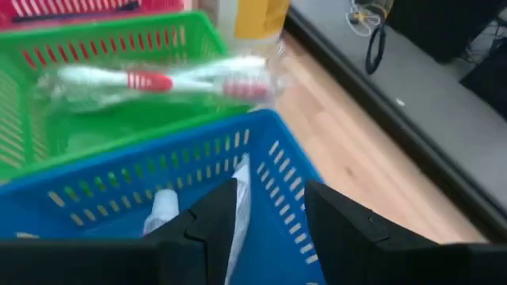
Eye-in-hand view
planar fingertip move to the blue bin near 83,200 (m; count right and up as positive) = -0.10, -0.02
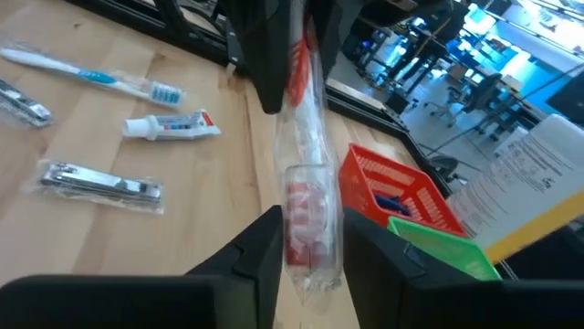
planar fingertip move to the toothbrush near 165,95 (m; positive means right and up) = -0.15, 0.01
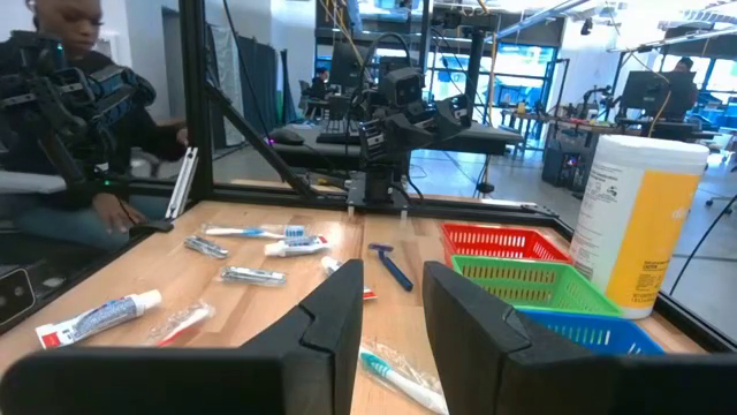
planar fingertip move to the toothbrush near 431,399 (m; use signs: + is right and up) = 0.04, -0.20
